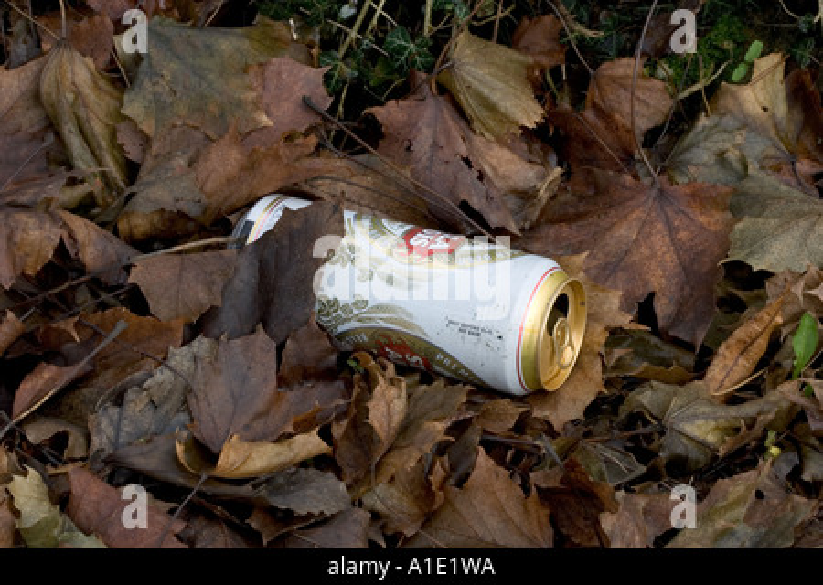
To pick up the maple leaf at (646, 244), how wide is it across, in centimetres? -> 8.3 cm
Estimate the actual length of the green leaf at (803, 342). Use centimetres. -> 2.9 cm
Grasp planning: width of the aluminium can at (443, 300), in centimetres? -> 5.8 cm
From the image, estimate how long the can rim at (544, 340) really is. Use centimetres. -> 5.1 cm
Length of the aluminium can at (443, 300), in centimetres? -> 15.7 cm
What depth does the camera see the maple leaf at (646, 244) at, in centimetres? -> 64.7 cm
